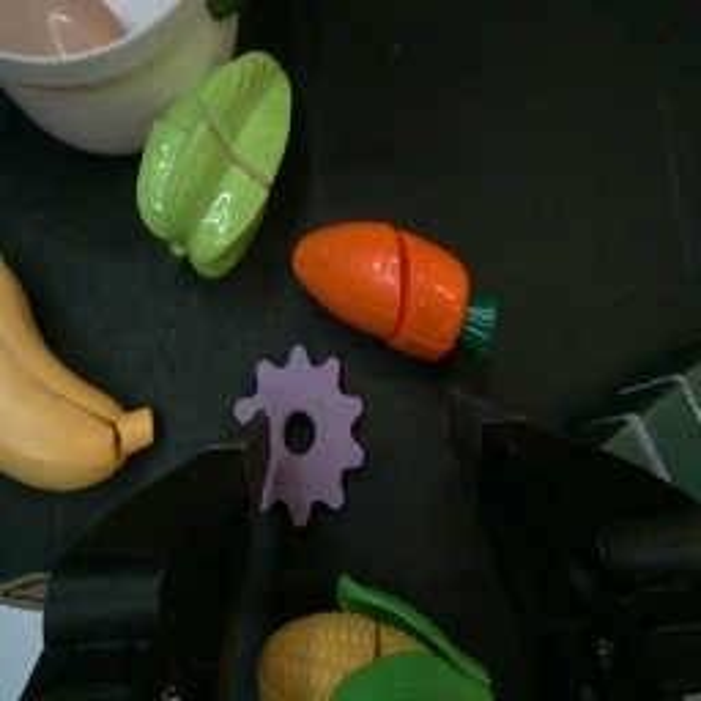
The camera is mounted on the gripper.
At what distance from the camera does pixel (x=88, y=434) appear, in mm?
About 156 millimeters from the camera.
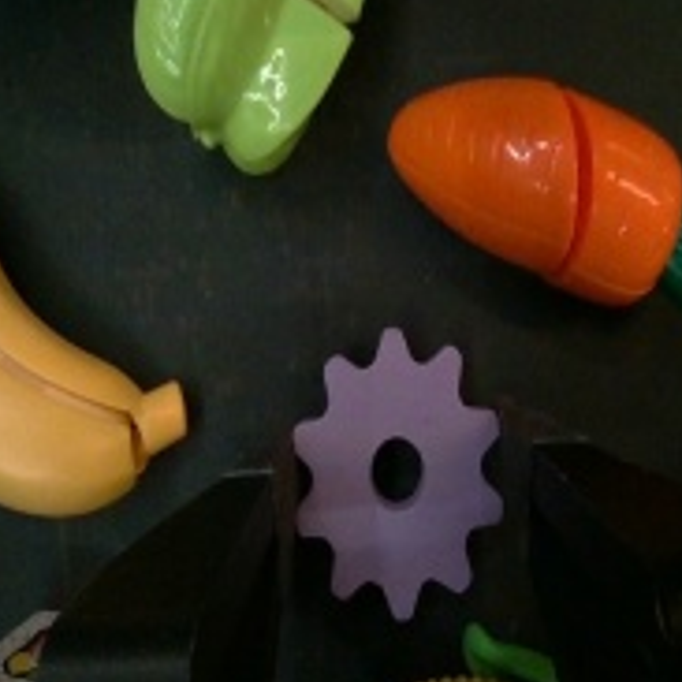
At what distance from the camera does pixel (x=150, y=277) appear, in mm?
About 167 millimeters from the camera.
